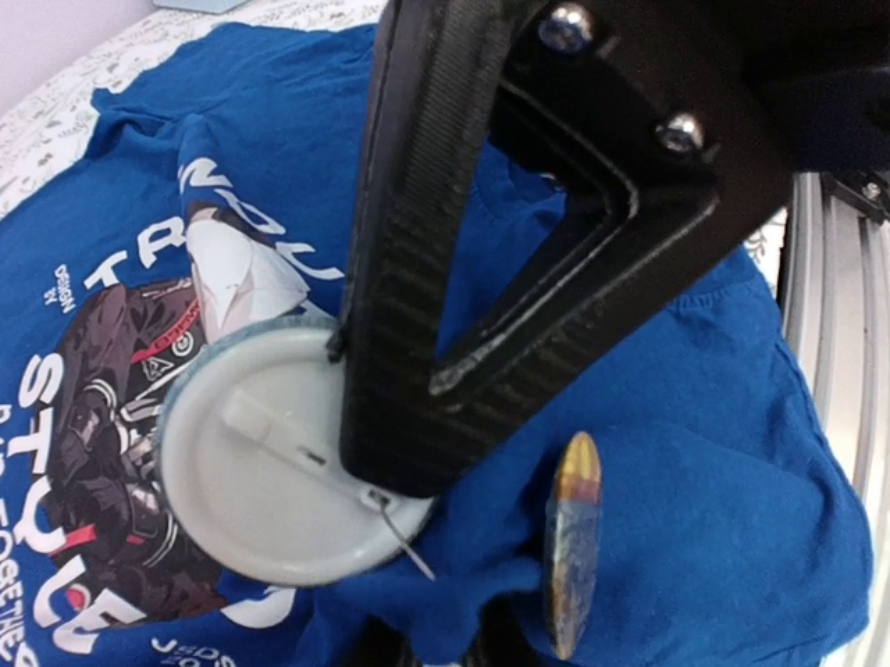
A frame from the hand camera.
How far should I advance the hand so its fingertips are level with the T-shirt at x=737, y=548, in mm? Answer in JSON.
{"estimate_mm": 11}

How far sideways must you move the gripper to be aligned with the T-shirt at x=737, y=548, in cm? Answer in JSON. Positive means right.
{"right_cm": 8.9}

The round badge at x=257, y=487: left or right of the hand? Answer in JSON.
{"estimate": "left"}

